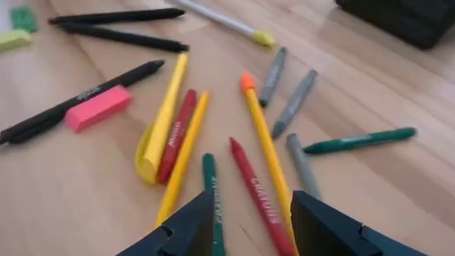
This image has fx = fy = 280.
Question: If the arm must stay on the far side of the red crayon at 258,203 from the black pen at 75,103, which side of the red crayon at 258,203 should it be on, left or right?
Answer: Right

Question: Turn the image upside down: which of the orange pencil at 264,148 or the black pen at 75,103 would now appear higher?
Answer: The orange pencil

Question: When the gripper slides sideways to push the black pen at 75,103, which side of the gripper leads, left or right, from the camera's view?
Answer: Left

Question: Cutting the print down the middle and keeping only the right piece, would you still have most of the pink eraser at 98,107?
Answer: No

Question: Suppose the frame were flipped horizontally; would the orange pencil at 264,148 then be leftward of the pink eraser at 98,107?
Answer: Yes

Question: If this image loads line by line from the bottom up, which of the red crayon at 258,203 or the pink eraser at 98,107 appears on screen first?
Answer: The red crayon

